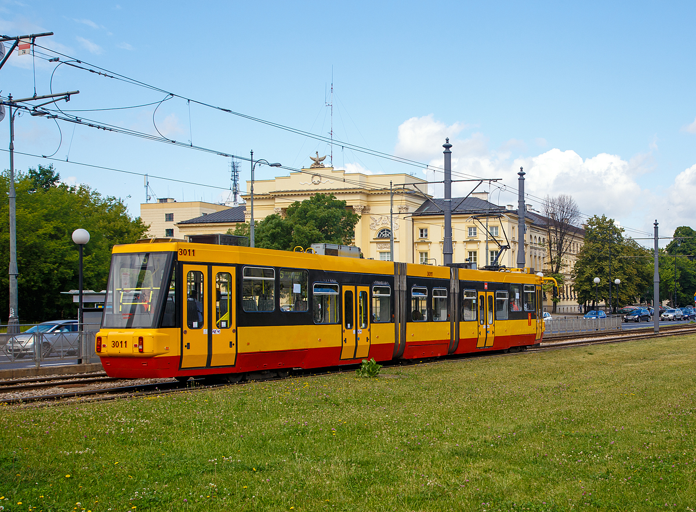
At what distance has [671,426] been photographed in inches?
394

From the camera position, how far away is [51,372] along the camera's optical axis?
19562 mm

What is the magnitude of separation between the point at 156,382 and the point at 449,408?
29.3 ft

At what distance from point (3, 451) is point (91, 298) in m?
26.0

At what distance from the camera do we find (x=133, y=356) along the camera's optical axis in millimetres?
14180

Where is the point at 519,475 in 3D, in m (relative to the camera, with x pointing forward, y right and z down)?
(7.39, 1.84, 2.35)

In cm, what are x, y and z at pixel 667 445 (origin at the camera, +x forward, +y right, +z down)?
(872, 404, 239)

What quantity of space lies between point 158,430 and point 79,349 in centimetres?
1336

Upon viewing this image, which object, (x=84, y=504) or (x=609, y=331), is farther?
(x=609, y=331)

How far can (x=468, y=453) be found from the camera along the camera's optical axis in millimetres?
8414

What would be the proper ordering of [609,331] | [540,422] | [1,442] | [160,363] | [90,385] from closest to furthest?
[1,442]
[540,422]
[160,363]
[90,385]
[609,331]

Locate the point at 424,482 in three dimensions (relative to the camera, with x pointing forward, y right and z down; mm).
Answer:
(7117, 786, 2336)

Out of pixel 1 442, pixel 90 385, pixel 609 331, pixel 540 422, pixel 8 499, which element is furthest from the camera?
pixel 609 331

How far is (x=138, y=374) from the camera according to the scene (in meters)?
14.3

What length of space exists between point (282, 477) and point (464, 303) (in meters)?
18.6

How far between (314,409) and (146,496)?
5.24 meters

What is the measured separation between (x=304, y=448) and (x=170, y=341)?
6.49 metres

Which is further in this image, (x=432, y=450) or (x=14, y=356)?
(x=14, y=356)

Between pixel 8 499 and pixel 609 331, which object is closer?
pixel 8 499

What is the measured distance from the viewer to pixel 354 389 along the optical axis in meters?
14.2

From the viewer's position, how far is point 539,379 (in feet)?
54.2

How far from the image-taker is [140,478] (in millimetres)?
7102

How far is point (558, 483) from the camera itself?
23.5 feet
